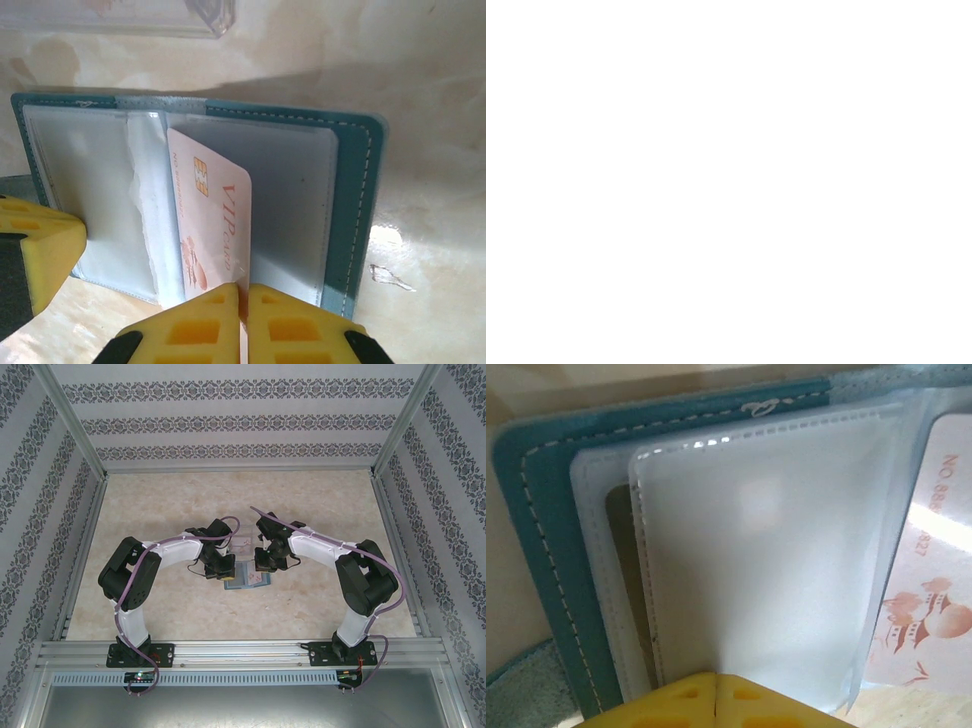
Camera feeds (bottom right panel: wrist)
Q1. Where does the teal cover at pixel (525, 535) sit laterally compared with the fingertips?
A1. Roughly 3.0 centimeters to the left for the teal cover at pixel (525, 535).

